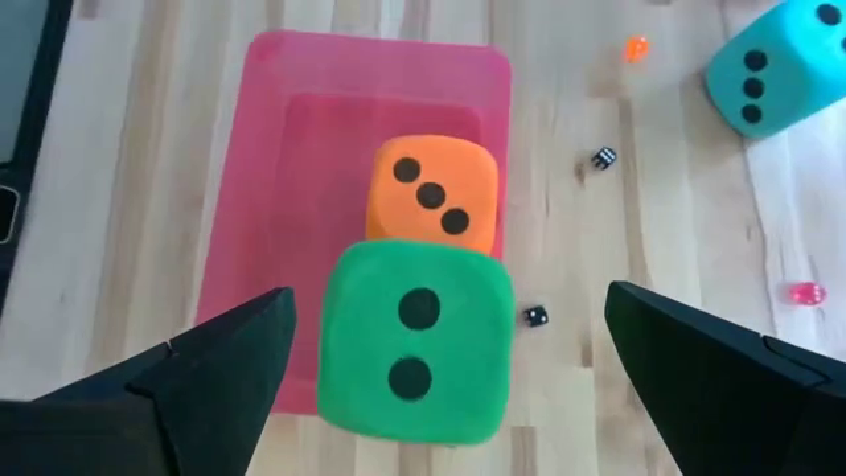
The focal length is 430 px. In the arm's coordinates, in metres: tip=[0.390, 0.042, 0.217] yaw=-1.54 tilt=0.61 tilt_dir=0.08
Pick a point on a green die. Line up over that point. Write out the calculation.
Green die: at (413, 340)
Going straight down, the gripper lands at: (452, 322)
Gap right in the image ≈ -0.016 m
Gap up in the image ≈ -0.007 m
Image right, in the arm's axes = (cos(yaw), sin(yaw)) = (cos(-1.54), sin(-1.54)) = (0.031, -1.000)
Image up, in the arm's axes = (-sin(yaw), cos(yaw)) = (1.000, 0.031)
Move = gap right × image right + gap up × image up = -0.016 × (0.031, -1.000) + (-0.007) × (1.000, 0.031) = (-0.007, 0.016) m
New position = tip + move = (0.390, 0.042) + (-0.007, 0.016) = (0.383, 0.058) m
Distance to move = √((-0.007)² + 0.016²) = 0.017 m
Already lined up (within 0.02 m)? 0.017 < 0.02, so yes
